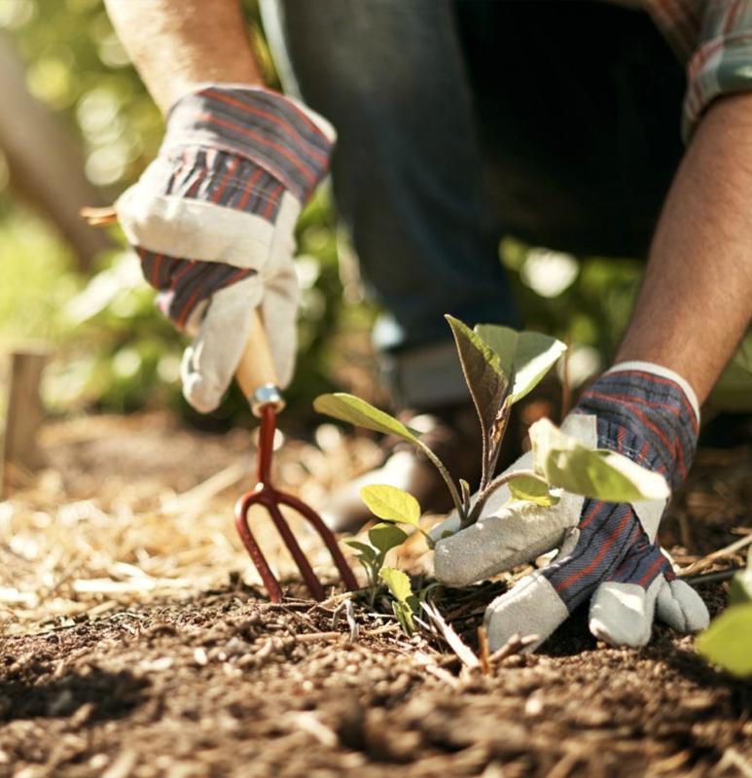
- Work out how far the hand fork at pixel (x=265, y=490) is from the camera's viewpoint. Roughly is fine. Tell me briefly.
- The hand fork at pixel (x=265, y=490) appears at a camera distance of 95 centimetres.
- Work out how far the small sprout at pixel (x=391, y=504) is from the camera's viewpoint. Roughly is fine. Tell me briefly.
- The small sprout at pixel (x=391, y=504) appears at a camera distance of 85 centimetres.
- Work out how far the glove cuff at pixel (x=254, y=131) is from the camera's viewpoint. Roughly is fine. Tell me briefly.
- The glove cuff at pixel (x=254, y=131) appears at a camera distance of 96 centimetres.
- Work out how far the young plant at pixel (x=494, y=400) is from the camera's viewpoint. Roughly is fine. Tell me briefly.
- The young plant at pixel (x=494, y=400) appears at a camera distance of 86 centimetres.
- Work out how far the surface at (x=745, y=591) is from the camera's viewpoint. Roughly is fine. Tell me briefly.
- The surface at (x=745, y=591) appears at a camera distance of 77 centimetres.
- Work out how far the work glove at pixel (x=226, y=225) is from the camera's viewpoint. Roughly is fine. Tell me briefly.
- The work glove at pixel (x=226, y=225) appears at a camera distance of 94 centimetres.
